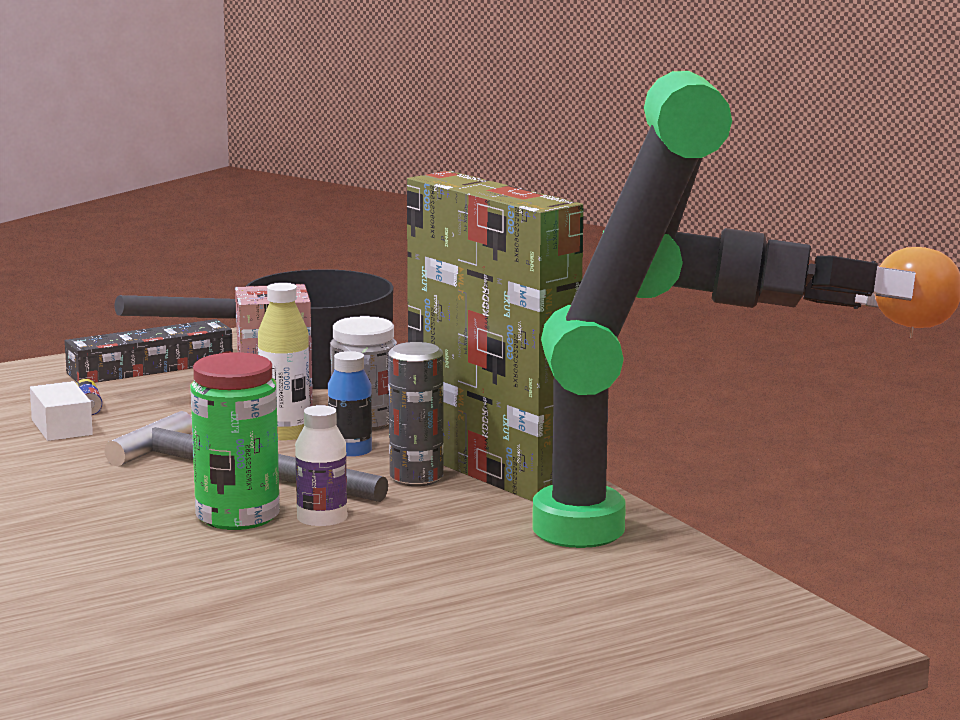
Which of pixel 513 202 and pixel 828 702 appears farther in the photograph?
pixel 513 202

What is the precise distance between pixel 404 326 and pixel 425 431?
9.202 ft

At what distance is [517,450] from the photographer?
2.038 metres

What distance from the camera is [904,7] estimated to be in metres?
5.137

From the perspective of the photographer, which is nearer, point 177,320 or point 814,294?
point 814,294

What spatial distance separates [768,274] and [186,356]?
2.678ft

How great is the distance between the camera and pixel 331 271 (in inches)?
98.33

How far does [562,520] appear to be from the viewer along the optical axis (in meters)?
1.917

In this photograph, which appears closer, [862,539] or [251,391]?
[251,391]

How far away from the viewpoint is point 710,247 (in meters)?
1.918

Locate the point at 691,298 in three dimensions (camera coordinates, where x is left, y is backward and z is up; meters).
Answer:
(-0.507, -5.092, 0.147)

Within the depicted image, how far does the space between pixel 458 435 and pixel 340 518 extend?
0.179 meters

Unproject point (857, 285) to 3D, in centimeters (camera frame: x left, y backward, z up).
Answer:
(-33.1, -185.9, 6.5)

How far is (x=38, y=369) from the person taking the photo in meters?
2.438

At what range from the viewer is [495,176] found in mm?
5965

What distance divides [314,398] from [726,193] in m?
3.347

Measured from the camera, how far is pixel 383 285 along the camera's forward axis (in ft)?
8.066
